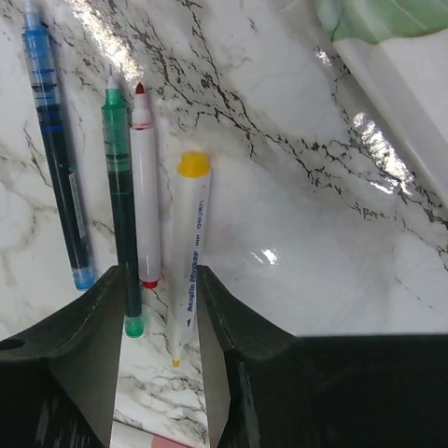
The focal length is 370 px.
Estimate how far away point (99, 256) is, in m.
0.174
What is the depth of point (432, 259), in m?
0.137
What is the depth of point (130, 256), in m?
0.159
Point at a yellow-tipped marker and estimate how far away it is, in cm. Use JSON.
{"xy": [189, 252], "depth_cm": 15.1}
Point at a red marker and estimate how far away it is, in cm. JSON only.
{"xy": [145, 187], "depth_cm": 14.6}
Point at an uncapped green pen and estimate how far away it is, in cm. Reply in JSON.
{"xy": [122, 205], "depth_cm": 14.9}
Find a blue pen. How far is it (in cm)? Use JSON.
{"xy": [58, 159], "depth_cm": 14.5}
